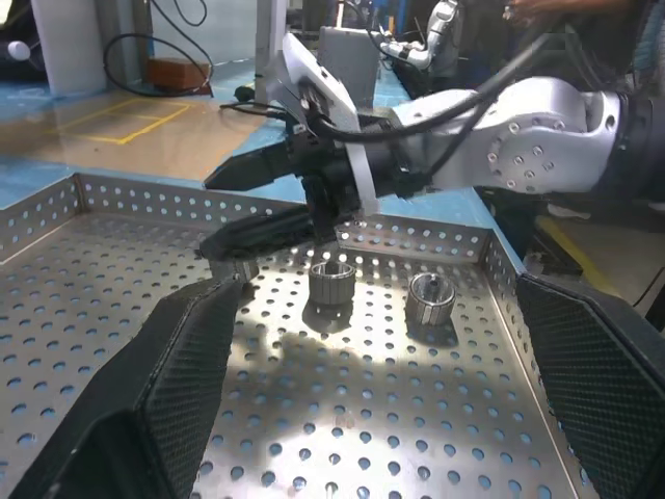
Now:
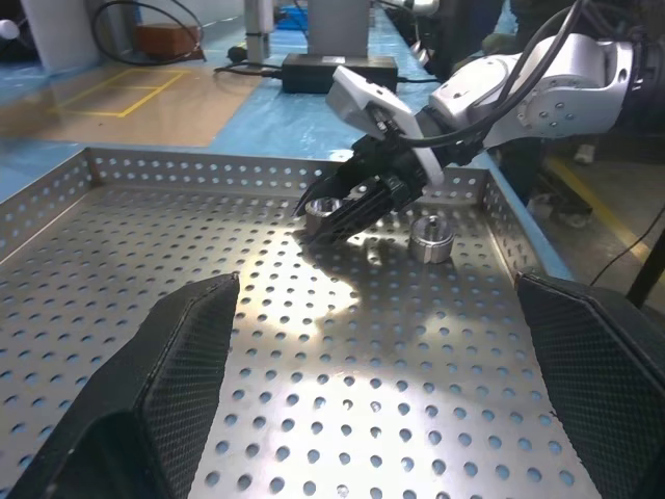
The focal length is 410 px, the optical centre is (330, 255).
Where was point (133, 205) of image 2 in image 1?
[118, 236]
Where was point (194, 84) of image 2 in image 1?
[199, 118]
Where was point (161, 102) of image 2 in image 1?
[163, 133]
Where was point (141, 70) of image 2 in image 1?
[148, 100]
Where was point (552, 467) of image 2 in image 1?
out of view
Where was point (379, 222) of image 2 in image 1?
[376, 274]
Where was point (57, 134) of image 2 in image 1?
[51, 156]
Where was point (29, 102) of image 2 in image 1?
[29, 122]
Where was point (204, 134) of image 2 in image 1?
[202, 168]
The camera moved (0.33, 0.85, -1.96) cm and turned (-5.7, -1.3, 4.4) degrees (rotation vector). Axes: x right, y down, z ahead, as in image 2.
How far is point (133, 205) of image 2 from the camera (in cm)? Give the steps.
Same point in image 1: (118, 236)
Lens distortion: small
Without the rotation = (118, 236) rotated by (5.7, 1.3, -4.4) degrees = (126, 211)
Shift in x = 126 − 133 = -7 px, too small to triangulate
Depth by eye ≈ 39.2 cm
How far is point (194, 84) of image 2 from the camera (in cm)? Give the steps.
Same point in image 1: (199, 118)
Lens distortion: small
Without the rotation = (199, 118) rotated by (5.7, 1.3, -4.4) degrees = (192, 83)
Shift in x = 192 − 194 = -2 px, too small to triangulate
Depth by eye ≈ 77.5 cm
